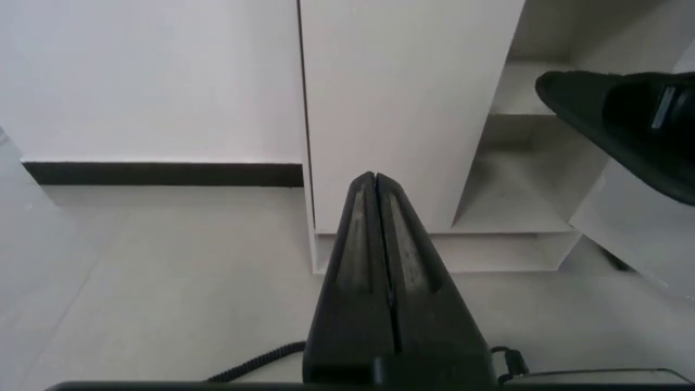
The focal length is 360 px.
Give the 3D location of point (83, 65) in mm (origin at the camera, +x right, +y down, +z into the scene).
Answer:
(-419, -214, 552)

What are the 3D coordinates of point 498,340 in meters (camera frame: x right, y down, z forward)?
(0.225, 0.208, 0.525)

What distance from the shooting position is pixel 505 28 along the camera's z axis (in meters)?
0.34

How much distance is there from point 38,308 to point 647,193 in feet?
2.82

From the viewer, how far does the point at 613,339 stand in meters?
0.54

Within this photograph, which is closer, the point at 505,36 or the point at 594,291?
the point at 505,36

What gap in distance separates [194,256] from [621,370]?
0.68m

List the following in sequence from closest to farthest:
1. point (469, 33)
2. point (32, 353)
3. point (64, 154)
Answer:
point (469, 33) → point (32, 353) → point (64, 154)

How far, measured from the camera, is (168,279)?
1.860 ft

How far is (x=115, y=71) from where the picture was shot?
22.08 inches

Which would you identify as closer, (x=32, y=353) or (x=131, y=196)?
(x=32, y=353)

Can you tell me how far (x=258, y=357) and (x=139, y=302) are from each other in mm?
212

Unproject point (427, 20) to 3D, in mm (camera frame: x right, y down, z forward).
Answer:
(73, -168, 327)

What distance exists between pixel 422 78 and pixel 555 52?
0.33m

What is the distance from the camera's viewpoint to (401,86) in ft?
1.21

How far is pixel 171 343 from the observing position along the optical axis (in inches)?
19.48

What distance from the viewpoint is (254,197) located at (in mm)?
707

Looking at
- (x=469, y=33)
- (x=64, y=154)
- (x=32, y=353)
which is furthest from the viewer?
(x=64, y=154)

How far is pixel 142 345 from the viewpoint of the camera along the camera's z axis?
0.49 meters

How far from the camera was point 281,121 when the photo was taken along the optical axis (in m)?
0.64

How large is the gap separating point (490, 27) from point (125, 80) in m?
0.55

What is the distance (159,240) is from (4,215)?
0.30m

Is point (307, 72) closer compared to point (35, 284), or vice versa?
point (307, 72)
